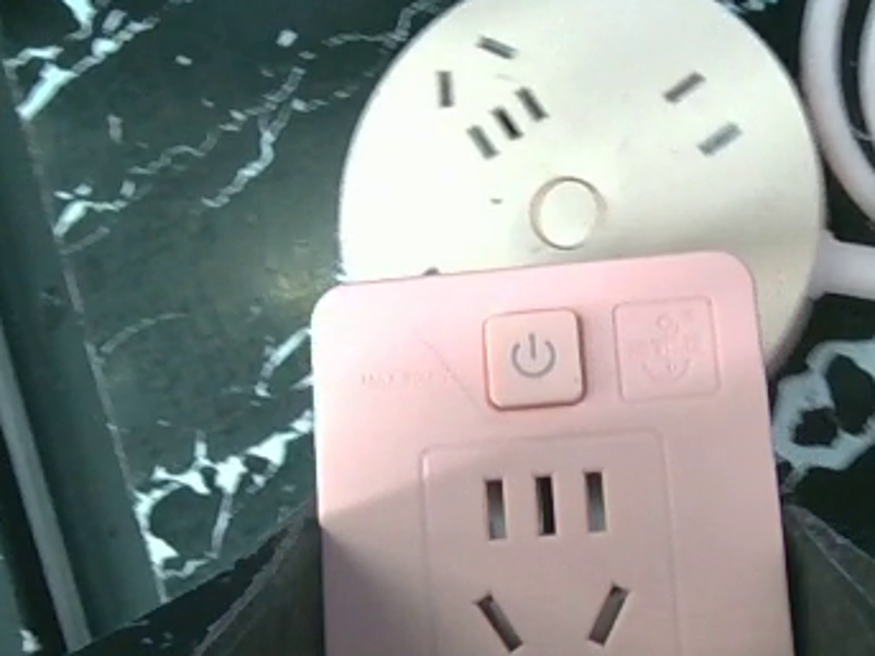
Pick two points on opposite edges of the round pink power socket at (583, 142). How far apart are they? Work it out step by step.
Actual size ≈ 9.6 cm
Endpoints: (367, 99), (823, 190)
Size in the image = √((823 − 367)² + (190 − 99)²) = 465 px
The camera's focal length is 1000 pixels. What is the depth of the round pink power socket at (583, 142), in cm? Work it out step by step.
Distance from the camera = focal length × actual size ÷ size in the image = 1000 × 9.6 ÷ 465 = 20.6 cm
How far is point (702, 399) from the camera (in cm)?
12.7
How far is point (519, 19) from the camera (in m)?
0.203
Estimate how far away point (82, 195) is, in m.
0.265
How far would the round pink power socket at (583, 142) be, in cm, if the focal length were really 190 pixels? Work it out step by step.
Distance from the camera = focal length × actual size ÷ size in the image = 190 × 9.6 ÷ 465 = 3.9 cm
